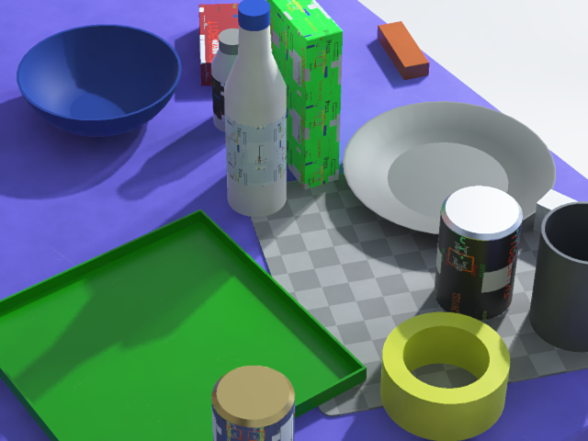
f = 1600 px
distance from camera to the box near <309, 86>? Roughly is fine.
It's roughly 1.6 meters from the lens.
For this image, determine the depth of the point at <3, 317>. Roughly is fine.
About 1.5 meters.
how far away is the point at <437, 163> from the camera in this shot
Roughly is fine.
Looks like 1.7 meters.
